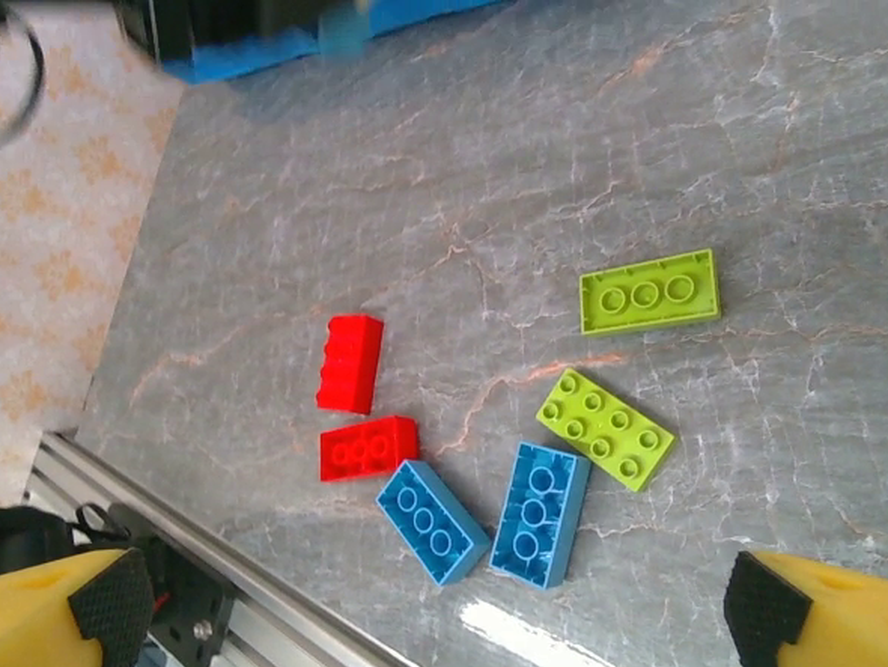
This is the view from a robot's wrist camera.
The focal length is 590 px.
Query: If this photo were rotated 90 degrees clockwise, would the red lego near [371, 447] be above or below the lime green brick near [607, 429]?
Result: above
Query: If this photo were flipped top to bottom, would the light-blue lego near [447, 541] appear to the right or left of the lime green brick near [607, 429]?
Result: left
